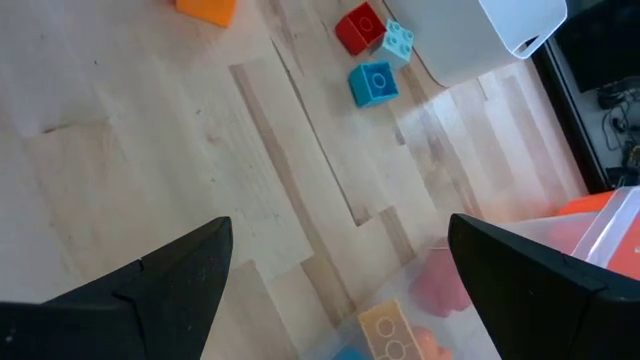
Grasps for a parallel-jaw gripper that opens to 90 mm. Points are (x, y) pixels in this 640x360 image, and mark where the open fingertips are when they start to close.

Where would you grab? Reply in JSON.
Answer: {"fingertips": [[327, 83], [403, 94]]}

